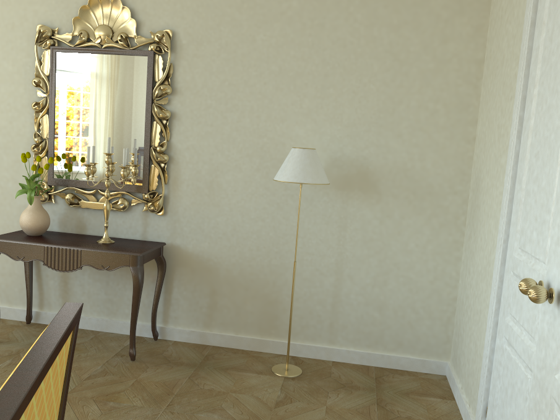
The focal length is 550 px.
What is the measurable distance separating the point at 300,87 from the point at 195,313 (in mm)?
1877

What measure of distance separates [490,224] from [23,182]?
3.45m

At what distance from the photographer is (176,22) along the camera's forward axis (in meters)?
4.01

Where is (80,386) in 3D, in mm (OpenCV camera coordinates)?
(-1231, 1086, 3346)

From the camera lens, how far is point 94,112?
4114 millimetres

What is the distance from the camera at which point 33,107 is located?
13.7 ft

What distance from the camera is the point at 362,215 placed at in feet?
13.0

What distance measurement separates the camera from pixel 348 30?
384 cm

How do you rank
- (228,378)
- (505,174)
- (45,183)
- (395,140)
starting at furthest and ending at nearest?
(45,183) → (395,140) → (228,378) → (505,174)

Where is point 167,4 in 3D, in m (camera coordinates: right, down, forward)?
(-0.82, -1.50, 4.01)

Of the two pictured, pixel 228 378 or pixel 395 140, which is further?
pixel 395 140

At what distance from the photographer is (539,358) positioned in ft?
7.25

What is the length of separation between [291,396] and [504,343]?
1351 mm

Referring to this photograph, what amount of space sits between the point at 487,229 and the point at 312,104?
1489 millimetres

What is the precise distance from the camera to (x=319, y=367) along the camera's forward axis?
155 inches

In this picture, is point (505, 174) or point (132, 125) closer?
point (505, 174)

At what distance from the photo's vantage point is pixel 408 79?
382cm

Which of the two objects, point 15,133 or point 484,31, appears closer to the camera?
point 484,31

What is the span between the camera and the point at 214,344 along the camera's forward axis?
4.19 m

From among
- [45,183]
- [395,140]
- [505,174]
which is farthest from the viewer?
[45,183]

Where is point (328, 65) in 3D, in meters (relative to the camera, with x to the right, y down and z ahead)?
(0.34, -1.02, 3.88)

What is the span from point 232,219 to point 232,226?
52 mm

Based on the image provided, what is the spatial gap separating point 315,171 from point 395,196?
2.33 feet
